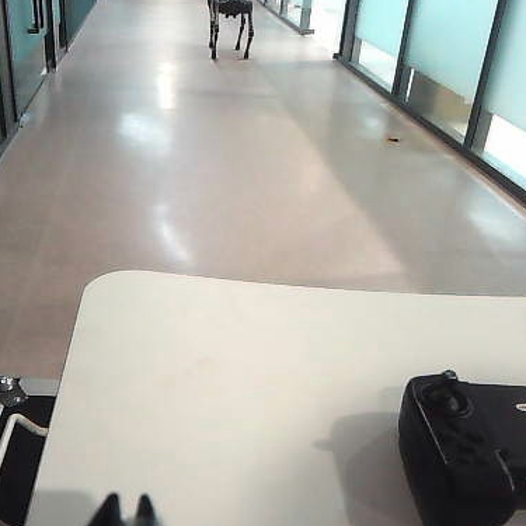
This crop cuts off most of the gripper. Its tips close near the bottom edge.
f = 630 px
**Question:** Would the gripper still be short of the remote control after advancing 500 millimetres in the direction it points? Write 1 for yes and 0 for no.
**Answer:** 0

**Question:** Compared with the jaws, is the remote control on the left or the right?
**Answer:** right

